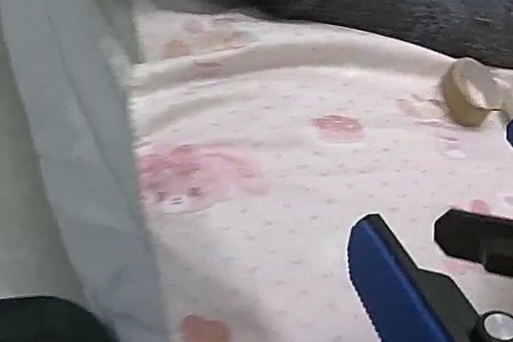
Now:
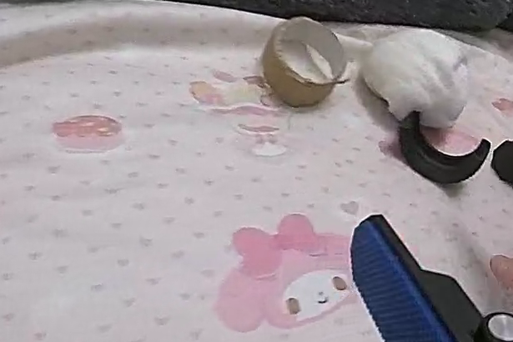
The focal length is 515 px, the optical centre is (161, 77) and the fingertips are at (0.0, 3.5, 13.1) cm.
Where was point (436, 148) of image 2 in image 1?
out of view
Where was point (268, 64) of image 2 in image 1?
[447, 91]
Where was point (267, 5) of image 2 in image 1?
[441, 45]
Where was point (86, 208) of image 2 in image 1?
[347, 183]
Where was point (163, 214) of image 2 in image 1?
[400, 191]
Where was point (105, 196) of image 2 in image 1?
[359, 175]
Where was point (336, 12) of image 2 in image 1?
[485, 56]
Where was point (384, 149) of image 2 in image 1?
out of view
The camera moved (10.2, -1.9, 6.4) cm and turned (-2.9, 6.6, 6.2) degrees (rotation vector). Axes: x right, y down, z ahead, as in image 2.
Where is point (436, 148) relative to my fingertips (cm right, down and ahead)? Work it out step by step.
In image 1: out of view, so can't triangulate
Estimated depth ≈ 25.0 cm
Right of the camera ≈ 15.0 cm
Down from the camera ≈ 3.8 cm
Offset = (right, down, depth) - fingertips = (15.0, 3.8, 25.0) - (0.0, 3.5, 13.1) = (15.0, 0.3, 11.9) cm
Between the fingers? no
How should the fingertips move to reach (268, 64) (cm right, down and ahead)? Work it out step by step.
In image 1: (447, 91)
Lens distortion: too large to triangulate
Estimated depth ≈ 26.9 cm
Right of the camera = (x - centre x) · depth / focal length = (268 - 161) · 26.9 / 515 = 5.6 cm
Down from the camera = (y - centre y) · depth / focal length = (64 - 77) · 26.9 / 515 = -0.7 cm
Offset = (right, down, depth) - fingertips = (5.6, -0.7, 26.9) - (0.0, 3.5, 13.1) = (5.6, -4.2, 13.8) cm
Between the fingers? no
